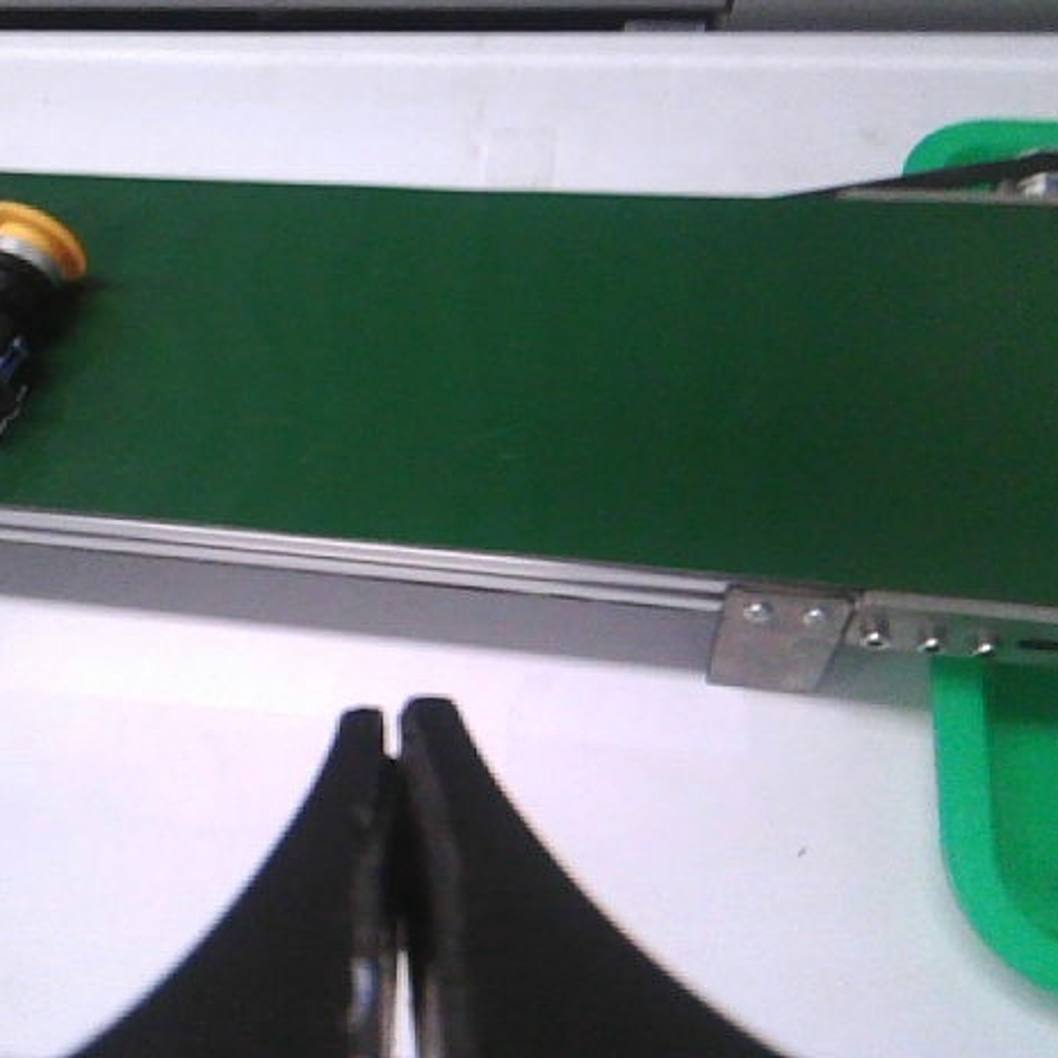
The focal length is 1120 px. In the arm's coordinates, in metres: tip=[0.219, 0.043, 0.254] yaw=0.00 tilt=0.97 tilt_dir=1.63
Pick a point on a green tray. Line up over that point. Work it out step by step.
Green tray: pixel (1031, 739)
Spot straight below the gripper: below the picture
Error right in the picture ≈ 0.170 m
Error up in the picture ≈ 0.091 m
Picture right, in the arm's axes = (cos(yaw), sin(yaw)) = (cos(0.00), sin(0.00)) = (1.000, 0.000)
Picture up, in the arm's axes = (-sin(yaw), cos(yaw)) = (0.000, 1.000)
Move = error right × picture right + error up × picture up = 0.170 × (1.000, 0.000) + 0.091 × (0.000, 1.000) = (0.170, 0.091) m
Target = tip + move = (0.219, 0.043) + (0.170, 0.091) = (0.389, 0.134) m
Distance to move = √(0.170² + 0.091²) = 0.193 m
Lined up before moving (within 0.02 m)? 0.193 ≥ 0.02, so no
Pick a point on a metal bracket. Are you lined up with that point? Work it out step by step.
Metal bracket: pixel (778, 635)
Spot straight below the gripper: below the picture
Error right in the picture ≈ 0.092 m
Error up in the picture ≈ 0.111 m
Picture right, in the arm's axes = (cos(yaw), sin(yaw)) = (cos(0.00), sin(0.00)) = (1.000, 0.000)
Picture up, in the arm's axes = (-sin(yaw), cos(yaw)) = (0.000, 1.000)
Move = error right × picture right + error up × picture up = 0.092 × (1.000, 0.000) + 0.111 × (0.000, 1.000) = (0.092, 0.111) m
Target = tip + move = (0.219, 0.043) + (0.092, 0.111) = (0.311, 0.154) m
Distance to move = √(0.092² + 0.111²) = 0.144 m
Lined up (within 0.02 m)? 0.144 ≥ 0.02, so no
